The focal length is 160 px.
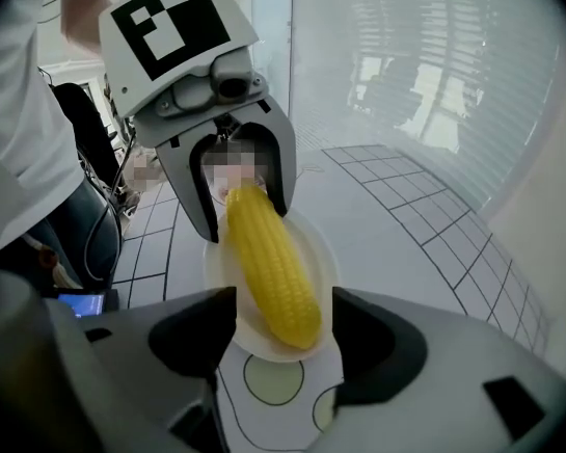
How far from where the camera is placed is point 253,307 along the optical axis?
125 mm

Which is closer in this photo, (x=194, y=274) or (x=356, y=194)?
(x=194, y=274)

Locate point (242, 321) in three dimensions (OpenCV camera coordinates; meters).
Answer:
(-0.033, 0.080, 0.119)

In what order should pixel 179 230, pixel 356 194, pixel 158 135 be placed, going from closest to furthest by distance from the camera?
pixel 158 135 → pixel 179 230 → pixel 356 194

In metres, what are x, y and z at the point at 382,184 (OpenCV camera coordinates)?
(0.173, -0.070, 0.239)

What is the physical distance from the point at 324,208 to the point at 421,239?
0.138 m

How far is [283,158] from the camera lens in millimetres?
126

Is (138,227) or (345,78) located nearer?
(138,227)

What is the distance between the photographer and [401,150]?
1.088ft

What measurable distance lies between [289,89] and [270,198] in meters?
1.011

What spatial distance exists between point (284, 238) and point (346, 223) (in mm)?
100

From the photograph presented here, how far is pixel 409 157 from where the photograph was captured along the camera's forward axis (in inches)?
12.47

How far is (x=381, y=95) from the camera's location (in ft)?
1.003

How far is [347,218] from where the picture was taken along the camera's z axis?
193mm

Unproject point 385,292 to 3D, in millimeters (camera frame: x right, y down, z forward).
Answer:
(100, 66, 134)

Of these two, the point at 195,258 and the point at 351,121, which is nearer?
the point at 195,258

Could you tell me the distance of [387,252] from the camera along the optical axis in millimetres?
160

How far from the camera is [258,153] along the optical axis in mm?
147

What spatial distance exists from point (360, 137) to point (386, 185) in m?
0.317

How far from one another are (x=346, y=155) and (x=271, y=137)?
0.811 ft

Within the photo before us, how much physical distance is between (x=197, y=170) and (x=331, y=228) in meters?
0.153

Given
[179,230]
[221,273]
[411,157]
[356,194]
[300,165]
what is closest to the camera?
[221,273]

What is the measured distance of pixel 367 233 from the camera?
17.8 centimetres
